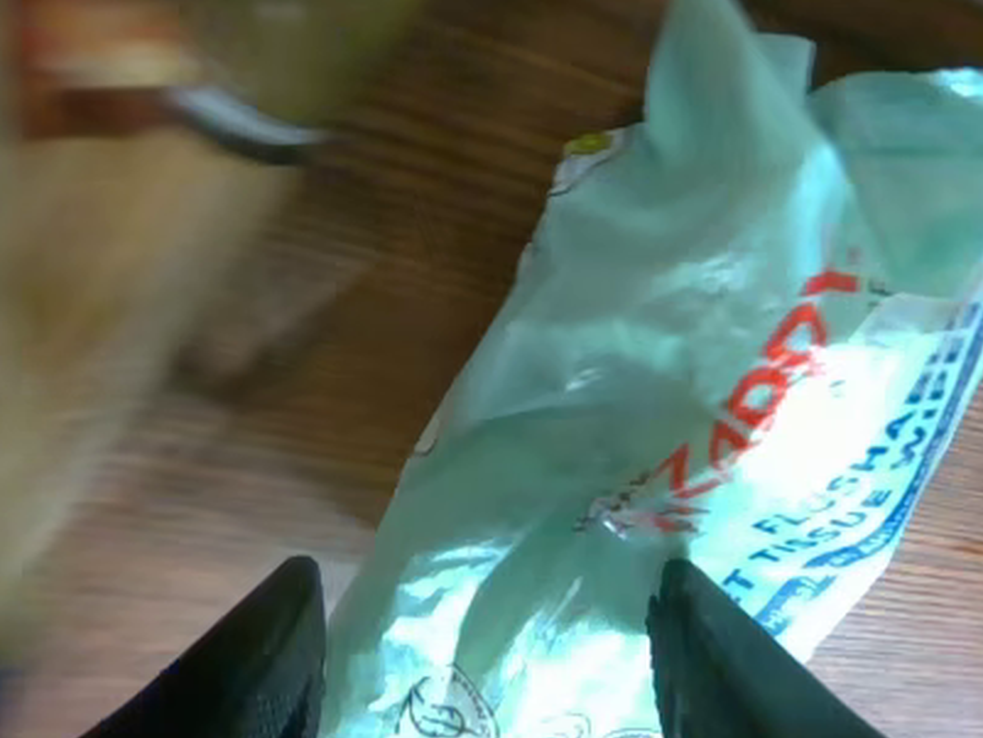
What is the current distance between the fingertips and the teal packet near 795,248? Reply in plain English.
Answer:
Straight-line range from the fingertips to the teal packet near 795,248: 5.4 cm.
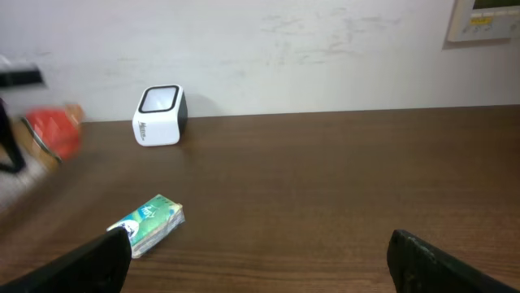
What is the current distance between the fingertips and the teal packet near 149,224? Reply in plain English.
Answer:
Straight-line range from the fingertips to the teal packet near 149,224: 25.2 cm.
